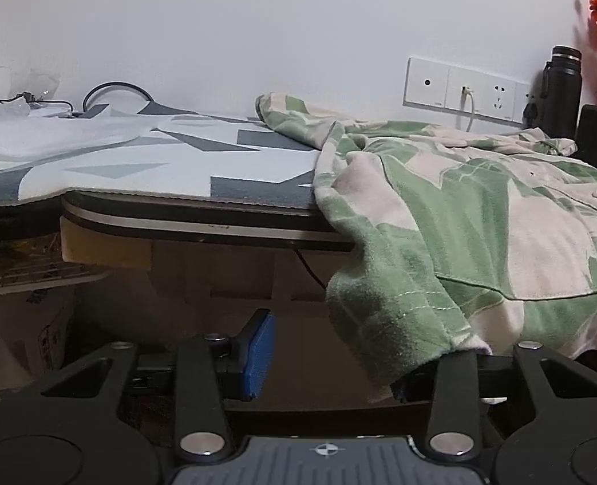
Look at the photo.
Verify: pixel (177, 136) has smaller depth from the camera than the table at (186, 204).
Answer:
no
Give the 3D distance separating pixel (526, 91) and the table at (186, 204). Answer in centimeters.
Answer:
88.7
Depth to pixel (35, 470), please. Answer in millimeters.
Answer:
49
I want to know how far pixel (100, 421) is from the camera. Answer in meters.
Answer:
0.065
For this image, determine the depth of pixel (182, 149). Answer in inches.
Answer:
11.4
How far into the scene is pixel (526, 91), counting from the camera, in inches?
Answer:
31.4
